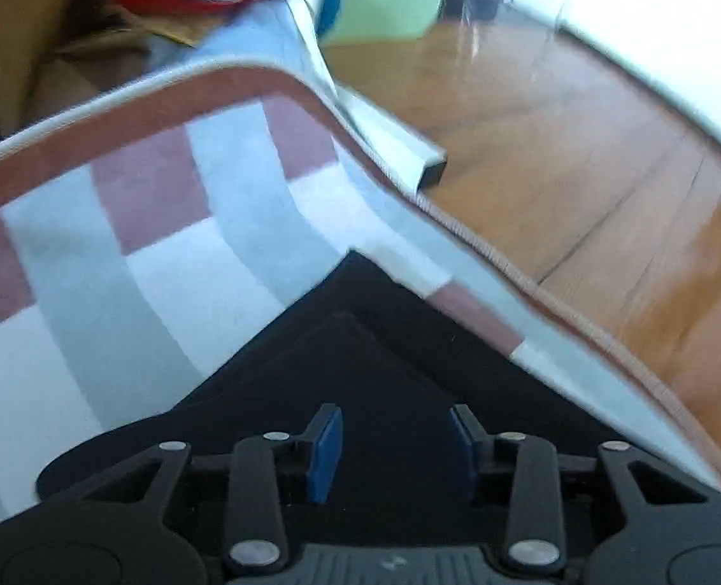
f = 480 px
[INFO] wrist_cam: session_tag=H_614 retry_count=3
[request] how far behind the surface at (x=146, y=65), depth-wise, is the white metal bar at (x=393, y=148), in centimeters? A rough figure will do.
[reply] 12 cm
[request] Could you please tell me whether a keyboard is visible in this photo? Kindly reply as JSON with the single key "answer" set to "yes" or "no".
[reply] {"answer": "no"}
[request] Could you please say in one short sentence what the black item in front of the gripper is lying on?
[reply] The black item is lying on a piece of checked fabric.
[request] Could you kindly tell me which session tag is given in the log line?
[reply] The session tag is H_614.
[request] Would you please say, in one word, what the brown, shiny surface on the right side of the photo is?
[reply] Floor
